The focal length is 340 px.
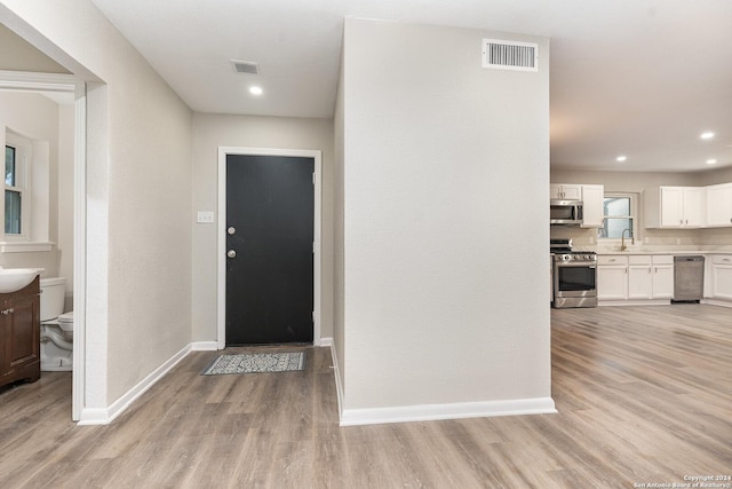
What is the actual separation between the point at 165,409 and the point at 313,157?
2.43 metres

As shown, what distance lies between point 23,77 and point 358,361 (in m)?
2.53

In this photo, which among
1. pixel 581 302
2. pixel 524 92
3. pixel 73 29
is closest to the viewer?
pixel 73 29

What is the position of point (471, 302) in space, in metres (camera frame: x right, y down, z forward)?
(0.63, 0.35, 2.04)

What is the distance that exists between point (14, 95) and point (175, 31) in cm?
169

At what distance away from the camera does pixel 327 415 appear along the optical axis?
2.03m

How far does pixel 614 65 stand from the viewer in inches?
99.0

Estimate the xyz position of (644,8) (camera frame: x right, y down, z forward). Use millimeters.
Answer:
(1513, -1280, 1872)

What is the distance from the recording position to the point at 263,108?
3.22 meters

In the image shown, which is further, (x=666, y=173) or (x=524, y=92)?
(x=666, y=173)

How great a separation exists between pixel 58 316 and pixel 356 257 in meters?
2.49

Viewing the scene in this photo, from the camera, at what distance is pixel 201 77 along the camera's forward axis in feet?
8.66

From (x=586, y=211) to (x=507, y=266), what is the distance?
466 centimetres

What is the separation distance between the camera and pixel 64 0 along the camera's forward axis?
1.60 metres

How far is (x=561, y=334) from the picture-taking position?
378cm

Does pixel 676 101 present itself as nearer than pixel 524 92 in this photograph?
No

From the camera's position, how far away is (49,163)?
2.98 m

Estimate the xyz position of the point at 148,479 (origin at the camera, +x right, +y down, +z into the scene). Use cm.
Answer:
(-93, 100, 147)

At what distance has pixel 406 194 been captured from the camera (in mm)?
1979

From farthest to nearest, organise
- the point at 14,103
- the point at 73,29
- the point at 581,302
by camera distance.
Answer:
the point at 581,302, the point at 14,103, the point at 73,29

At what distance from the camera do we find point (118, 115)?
206cm

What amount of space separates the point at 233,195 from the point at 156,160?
0.87 metres

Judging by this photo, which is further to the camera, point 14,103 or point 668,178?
point 668,178
